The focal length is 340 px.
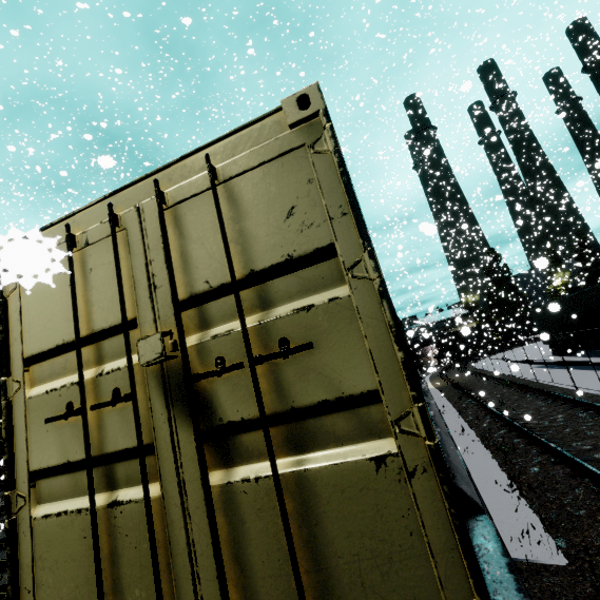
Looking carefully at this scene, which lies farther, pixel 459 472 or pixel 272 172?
pixel 459 472

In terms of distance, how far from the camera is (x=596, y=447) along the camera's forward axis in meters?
6.96

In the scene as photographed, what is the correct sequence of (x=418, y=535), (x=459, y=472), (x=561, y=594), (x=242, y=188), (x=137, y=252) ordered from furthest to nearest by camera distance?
1. (x=561, y=594)
2. (x=459, y=472)
3. (x=137, y=252)
4. (x=242, y=188)
5. (x=418, y=535)

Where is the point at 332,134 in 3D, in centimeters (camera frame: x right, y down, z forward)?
(16, -84, 170)

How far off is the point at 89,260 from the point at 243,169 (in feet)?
3.93

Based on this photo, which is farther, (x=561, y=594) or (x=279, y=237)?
(x=561, y=594)

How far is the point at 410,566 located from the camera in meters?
1.37

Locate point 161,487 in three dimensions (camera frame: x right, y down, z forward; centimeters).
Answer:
(-72, 98, 175)

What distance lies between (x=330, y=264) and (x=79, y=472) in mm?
1917

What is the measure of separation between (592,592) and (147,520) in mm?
4645

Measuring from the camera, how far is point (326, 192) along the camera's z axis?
1708 mm

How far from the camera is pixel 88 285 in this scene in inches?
84.3

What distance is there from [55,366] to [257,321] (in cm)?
148

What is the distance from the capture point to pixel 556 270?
2533 inches

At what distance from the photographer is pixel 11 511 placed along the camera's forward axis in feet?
6.63

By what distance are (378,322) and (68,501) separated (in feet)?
6.83

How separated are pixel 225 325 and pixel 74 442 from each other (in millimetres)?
1193

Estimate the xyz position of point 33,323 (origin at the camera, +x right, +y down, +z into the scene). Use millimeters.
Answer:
(-1816, 154, 2248)

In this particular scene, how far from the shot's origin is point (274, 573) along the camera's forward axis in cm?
152

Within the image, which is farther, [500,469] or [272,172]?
[500,469]

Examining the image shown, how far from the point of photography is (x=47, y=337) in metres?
2.18

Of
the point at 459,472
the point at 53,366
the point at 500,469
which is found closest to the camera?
the point at 53,366

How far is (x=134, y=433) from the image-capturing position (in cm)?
186
